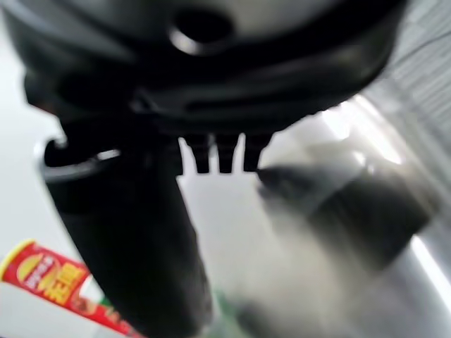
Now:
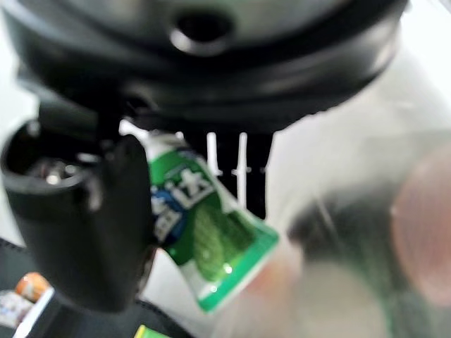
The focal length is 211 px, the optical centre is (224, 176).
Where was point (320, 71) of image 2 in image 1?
on the gripper
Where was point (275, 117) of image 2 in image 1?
on the gripper
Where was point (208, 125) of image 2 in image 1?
on the gripper
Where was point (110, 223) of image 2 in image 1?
on the gripper
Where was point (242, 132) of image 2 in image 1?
on the gripper
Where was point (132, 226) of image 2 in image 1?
on the gripper
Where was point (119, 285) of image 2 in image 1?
on the gripper
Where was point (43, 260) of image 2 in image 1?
on the gripper
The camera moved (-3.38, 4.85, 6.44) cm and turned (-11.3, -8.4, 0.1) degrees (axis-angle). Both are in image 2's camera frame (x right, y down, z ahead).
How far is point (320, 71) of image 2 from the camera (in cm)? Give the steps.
Same point in image 1: it moves with the camera, so can't triangulate
Depth ≈ 5.5 cm
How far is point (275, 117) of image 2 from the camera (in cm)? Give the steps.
Same point in image 1: it moves with the camera, so can't triangulate
Depth ≈ 6.9 cm
